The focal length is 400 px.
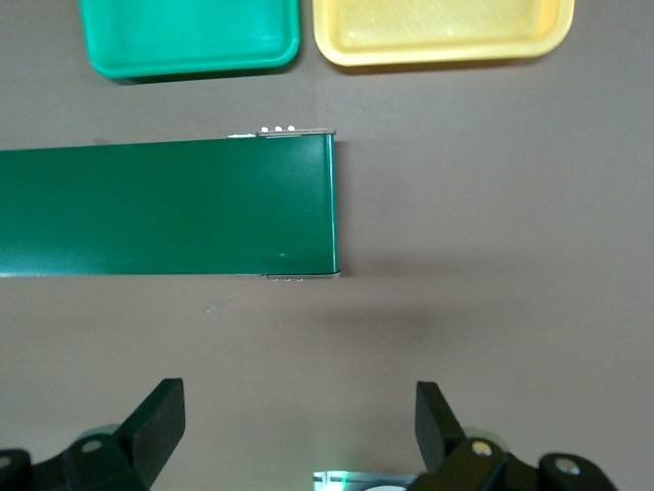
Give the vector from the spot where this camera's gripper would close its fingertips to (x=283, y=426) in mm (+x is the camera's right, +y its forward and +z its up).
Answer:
(-56, 405, -198)

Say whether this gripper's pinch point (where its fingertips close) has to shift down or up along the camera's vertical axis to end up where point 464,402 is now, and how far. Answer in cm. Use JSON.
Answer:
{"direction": "down", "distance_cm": 14.9}

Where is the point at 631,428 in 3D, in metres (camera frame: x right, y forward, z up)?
(0.393, 0.511, -0.236)

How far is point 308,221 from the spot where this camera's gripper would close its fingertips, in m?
0.28

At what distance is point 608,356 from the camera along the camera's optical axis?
0.49 m

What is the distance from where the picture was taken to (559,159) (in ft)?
1.49

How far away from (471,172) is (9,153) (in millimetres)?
534

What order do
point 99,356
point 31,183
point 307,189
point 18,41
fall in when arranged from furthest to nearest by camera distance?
point 99,356
point 18,41
point 31,183
point 307,189

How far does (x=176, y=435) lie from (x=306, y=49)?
43.4 cm

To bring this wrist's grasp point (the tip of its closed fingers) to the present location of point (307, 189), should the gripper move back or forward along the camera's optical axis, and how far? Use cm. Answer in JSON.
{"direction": "forward", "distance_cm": 25.9}

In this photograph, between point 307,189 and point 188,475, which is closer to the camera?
point 307,189

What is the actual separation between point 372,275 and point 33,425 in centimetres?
58.7

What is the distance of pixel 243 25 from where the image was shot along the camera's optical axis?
458 mm

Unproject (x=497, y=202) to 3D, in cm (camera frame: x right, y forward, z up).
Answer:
(20.0, 47.1, 5.4)

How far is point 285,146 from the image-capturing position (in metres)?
0.41

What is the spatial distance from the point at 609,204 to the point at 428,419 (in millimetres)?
454

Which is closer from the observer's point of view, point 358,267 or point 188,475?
point 358,267

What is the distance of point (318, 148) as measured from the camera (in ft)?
1.36

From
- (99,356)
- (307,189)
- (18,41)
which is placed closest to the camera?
(307,189)

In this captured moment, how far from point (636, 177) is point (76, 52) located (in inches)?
27.04

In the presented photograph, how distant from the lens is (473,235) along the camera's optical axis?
0.48 m

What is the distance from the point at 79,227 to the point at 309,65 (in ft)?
1.07

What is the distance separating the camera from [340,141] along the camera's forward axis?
0.48 metres

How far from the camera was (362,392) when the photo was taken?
0.54 metres

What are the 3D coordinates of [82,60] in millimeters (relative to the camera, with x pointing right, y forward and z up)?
(-309, 489, 233)

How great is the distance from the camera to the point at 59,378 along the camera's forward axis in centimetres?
59.5

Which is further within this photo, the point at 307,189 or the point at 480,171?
the point at 480,171
